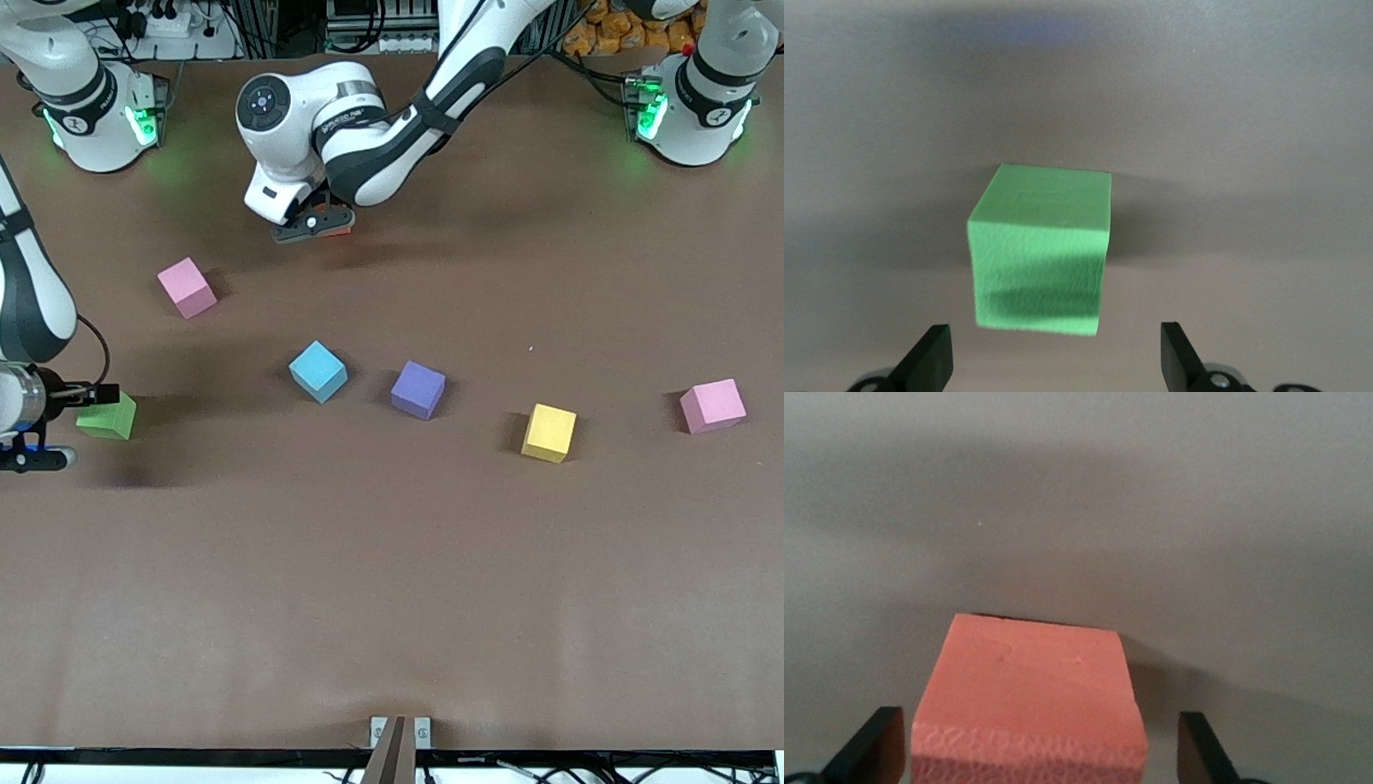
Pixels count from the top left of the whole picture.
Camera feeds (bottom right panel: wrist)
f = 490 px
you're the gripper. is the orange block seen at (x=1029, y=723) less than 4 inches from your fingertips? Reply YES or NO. YES
